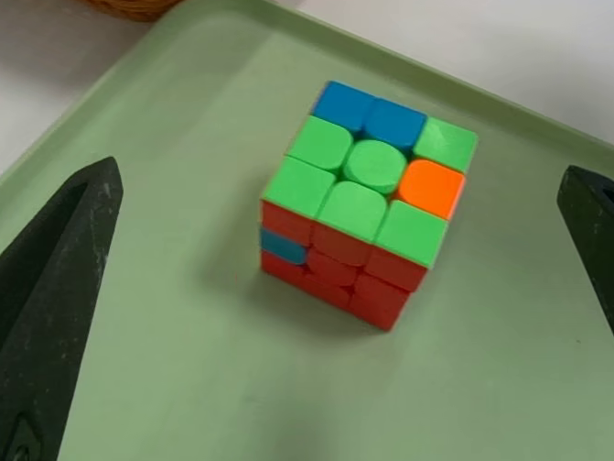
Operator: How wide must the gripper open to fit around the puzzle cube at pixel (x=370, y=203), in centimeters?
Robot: Around 5.5 cm across.
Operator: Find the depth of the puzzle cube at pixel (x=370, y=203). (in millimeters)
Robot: That's 181 mm.
